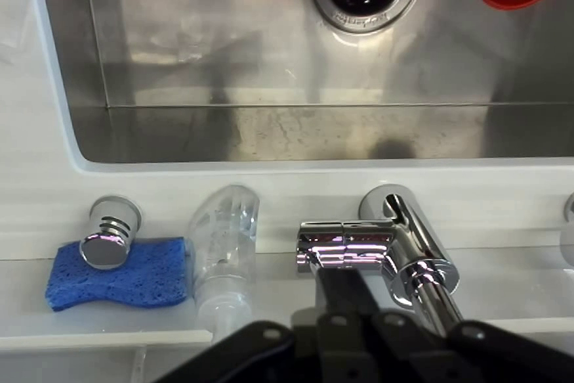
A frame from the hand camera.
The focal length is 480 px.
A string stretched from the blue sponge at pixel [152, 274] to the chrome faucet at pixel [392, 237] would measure 8 in.
